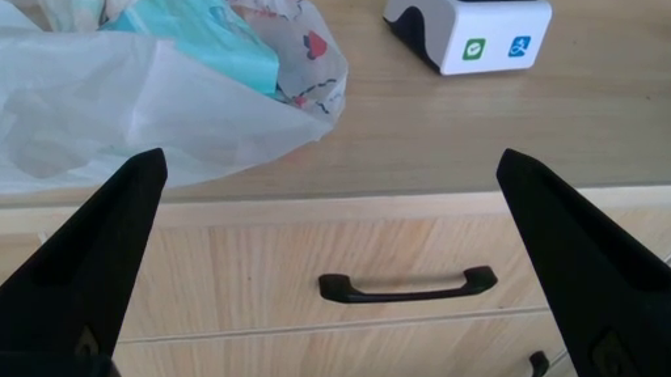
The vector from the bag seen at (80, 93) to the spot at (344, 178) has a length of 6.0 in.
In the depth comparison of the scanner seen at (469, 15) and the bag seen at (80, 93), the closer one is the bag.
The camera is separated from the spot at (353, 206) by 9.9 in.
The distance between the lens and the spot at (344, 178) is 10.4 in.
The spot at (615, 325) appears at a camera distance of 3.3 in.
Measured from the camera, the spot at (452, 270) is 12.4 in away.
